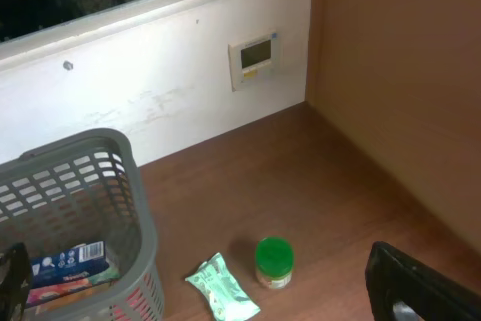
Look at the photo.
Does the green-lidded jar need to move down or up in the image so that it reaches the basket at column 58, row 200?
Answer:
Up.
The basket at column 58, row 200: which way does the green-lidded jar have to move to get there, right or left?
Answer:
Left.
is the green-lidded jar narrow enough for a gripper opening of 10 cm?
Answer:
Yes.
